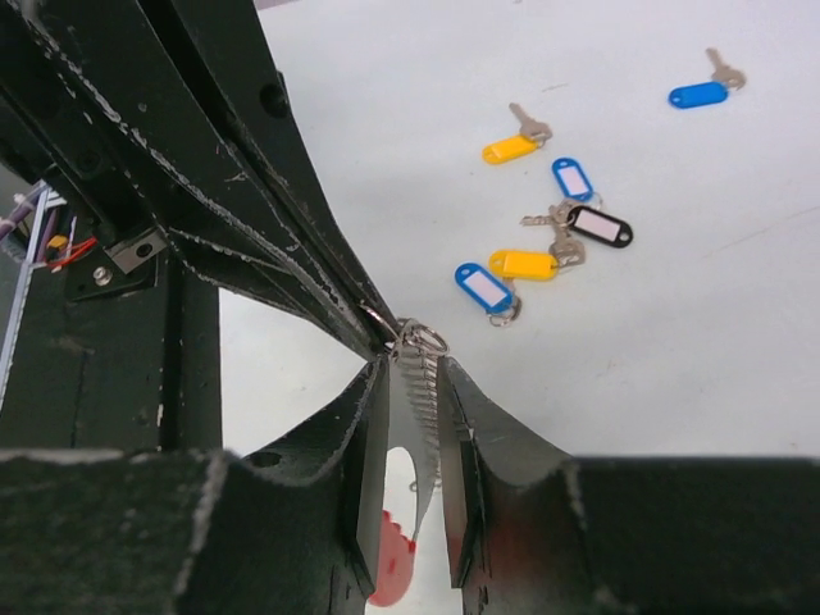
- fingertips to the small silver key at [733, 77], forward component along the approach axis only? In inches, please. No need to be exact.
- About 13 in
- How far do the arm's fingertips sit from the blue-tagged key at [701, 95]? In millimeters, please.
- About 407 mm
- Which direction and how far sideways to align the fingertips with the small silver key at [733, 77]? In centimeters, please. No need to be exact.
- Right: 27 cm
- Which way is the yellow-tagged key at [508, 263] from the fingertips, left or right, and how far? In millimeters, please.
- Right: 67 mm
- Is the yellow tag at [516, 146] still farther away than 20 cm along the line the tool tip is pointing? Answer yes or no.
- Yes
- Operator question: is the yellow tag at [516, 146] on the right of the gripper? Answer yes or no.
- Yes
